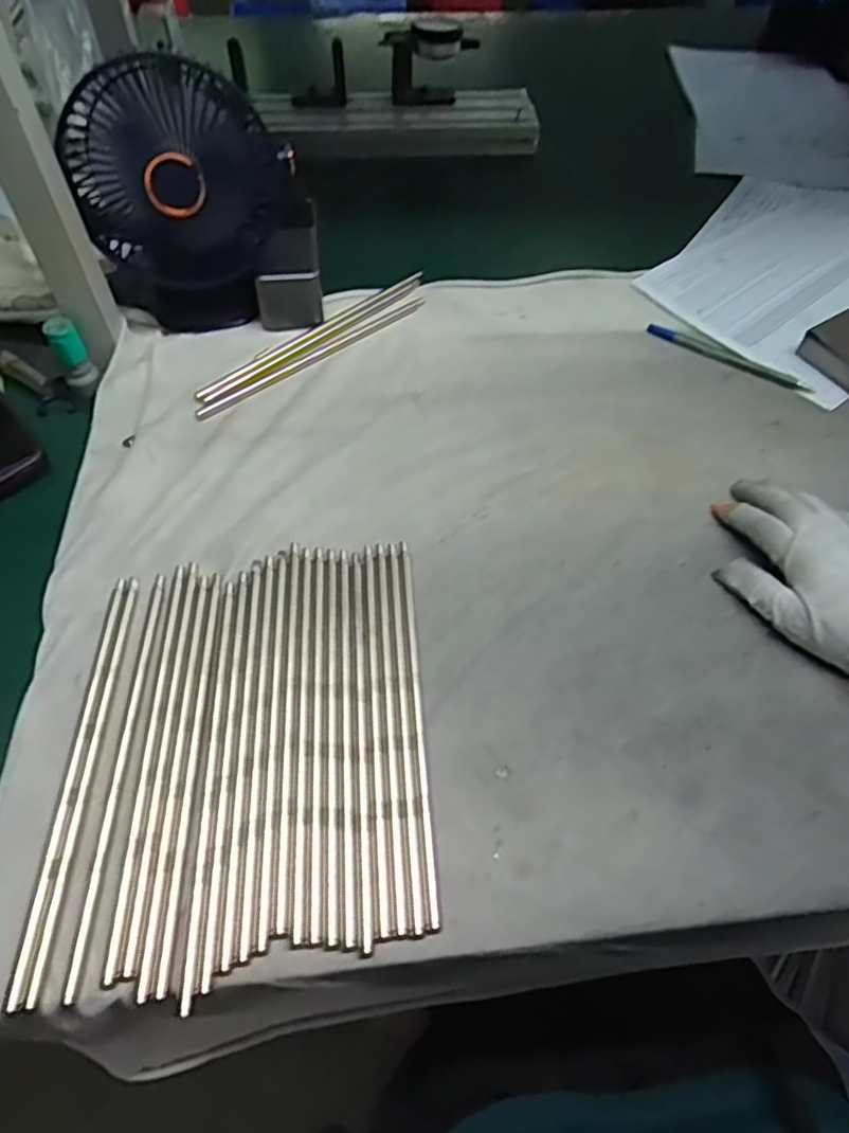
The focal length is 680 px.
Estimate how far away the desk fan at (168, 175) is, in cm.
51.2
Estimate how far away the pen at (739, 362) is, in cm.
55.3
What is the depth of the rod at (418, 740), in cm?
37.8
